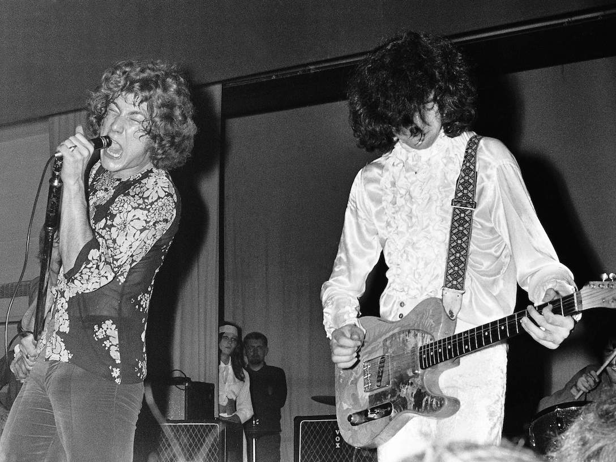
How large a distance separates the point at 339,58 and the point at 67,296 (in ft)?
12.2

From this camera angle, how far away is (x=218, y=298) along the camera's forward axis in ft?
21.1

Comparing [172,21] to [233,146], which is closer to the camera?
[172,21]

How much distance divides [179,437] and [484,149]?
2.93 meters

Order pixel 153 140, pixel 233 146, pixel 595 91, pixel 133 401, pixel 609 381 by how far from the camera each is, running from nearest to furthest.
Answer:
pixel 133 401, pixel 153 140, pixel 609 381, pixel 595 91, pixel 233 146

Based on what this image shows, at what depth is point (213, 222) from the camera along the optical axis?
6260 mm

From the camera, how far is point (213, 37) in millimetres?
5792

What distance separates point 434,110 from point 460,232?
46 cm

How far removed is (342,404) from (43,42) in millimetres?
4793

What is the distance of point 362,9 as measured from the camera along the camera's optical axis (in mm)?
5251

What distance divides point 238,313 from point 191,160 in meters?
2.02

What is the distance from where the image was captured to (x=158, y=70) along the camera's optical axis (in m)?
2.67

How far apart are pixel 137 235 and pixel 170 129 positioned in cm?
51

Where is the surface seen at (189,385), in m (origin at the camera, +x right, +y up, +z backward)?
(-0.88, -1.15, -5.37)

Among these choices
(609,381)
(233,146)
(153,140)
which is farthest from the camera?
(233,146)

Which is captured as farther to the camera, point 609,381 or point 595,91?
point 595,91

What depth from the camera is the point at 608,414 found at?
0.73m

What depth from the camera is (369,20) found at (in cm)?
524

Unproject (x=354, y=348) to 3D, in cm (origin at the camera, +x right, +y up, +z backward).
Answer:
(15, -38, -232)

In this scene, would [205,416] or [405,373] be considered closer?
[405,373]

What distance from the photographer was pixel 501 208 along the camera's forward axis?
7.30 feet

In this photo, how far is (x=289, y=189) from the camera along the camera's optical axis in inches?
306

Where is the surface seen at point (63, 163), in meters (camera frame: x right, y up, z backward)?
(-0.76, 0.21, -2.24)
